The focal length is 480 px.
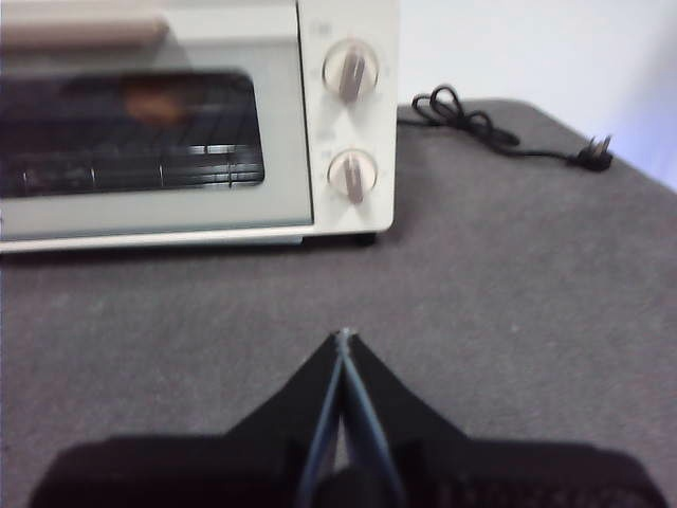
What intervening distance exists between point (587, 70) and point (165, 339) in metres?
0.794

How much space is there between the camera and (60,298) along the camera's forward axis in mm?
361

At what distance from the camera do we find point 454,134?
0.662 metres

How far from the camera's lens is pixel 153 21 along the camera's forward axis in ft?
0.903

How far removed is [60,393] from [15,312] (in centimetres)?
10.3

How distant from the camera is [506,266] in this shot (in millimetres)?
393

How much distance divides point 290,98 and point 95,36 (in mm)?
118

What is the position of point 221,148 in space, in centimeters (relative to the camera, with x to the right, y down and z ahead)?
(-9.1, -7.5, 34.6)

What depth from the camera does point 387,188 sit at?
36.9cm

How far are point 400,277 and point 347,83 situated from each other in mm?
154

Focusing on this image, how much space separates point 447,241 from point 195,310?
22.2cm

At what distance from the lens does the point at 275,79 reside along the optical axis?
0.318 meters

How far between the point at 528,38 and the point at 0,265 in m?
0.764

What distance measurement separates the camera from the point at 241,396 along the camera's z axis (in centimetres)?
28.2

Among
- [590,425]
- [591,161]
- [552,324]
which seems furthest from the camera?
[591,161]

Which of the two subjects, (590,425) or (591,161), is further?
(591,161)

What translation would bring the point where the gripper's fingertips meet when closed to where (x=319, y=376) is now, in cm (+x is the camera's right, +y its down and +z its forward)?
(-0.6, 0.0, -3.2)

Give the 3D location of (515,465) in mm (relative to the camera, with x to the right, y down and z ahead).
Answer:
(19, 24, 55)

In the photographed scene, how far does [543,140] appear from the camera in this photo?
63.9 cm

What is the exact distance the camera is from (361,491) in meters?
0.097

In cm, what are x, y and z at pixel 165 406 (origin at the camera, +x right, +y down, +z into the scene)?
(-10.4, 8.9, 27.6)

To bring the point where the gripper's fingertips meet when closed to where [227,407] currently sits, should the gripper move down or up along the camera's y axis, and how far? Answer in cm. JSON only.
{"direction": "down", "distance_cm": 6.3}

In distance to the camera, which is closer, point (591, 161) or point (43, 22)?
point (43, 22)

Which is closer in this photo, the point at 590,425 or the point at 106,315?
the point at 590,425

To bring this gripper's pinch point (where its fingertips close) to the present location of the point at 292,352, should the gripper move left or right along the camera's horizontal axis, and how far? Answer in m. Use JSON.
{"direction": "left", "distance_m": 0.035}

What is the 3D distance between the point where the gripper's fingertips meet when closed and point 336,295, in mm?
228

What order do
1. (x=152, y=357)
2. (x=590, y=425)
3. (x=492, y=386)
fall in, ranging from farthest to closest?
(x=152, y=357) → (x=492, y=386) → (x=590, y=425)
